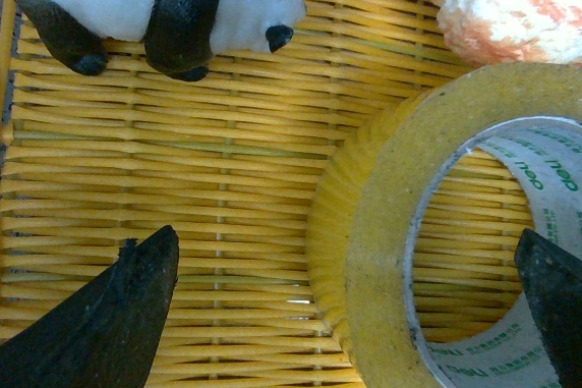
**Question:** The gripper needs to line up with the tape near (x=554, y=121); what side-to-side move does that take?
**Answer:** 5.6 centimeters to the right

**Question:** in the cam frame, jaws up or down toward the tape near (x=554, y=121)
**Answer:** up

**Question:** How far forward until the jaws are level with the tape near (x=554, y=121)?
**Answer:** 2.0 centimeters

